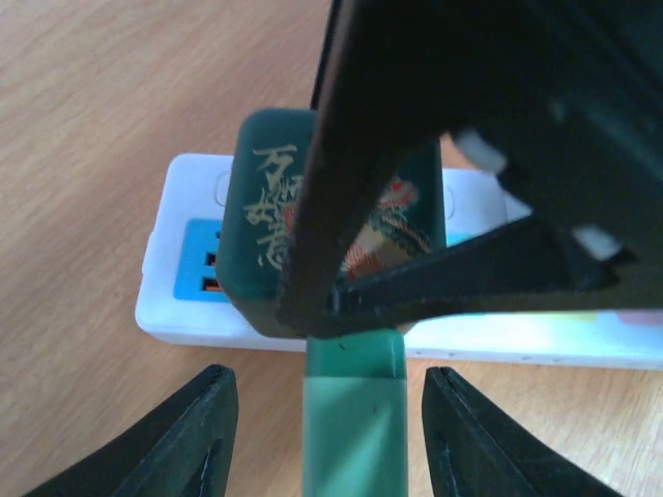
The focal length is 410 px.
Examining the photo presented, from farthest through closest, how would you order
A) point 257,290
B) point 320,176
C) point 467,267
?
point 257,290
point 467,267
point 320,176

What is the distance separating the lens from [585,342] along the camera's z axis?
0.489ft

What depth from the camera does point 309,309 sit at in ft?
0.274

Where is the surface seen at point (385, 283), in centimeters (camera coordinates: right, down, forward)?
(1.1, 0.8, 8.1)

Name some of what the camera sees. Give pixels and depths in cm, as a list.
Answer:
- socket (186, 311): 14.9 cm
- pale green bar (355, 414): 9.9 cm
- dark green plug (264, 207): 10.0 cm

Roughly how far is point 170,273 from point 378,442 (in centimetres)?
9.9

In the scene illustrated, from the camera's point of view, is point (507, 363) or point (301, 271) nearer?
point (301, 271)

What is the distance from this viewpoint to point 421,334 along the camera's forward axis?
0.486ft

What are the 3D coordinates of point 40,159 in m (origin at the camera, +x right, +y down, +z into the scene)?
(-0.149, -0.044, 0.208)

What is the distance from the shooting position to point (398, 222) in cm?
9.8

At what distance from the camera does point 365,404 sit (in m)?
0.099

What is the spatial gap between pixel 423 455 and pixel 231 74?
0.714 feet

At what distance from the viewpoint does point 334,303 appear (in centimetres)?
8.4

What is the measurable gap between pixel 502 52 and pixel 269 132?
84 mm

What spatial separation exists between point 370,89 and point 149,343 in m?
0.168

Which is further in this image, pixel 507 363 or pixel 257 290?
pixel 507 363

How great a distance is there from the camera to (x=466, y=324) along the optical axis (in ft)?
0.492

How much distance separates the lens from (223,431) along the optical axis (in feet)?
0.280
